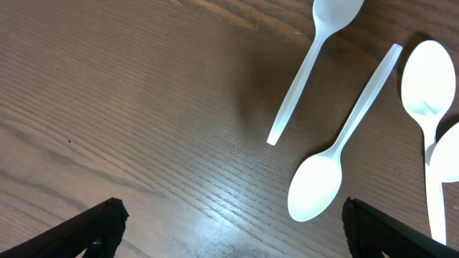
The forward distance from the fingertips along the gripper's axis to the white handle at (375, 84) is 121 millimeters.
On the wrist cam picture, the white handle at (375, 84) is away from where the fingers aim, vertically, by 20 millimeters up.
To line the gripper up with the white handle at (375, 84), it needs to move 122 millimeters to the right.
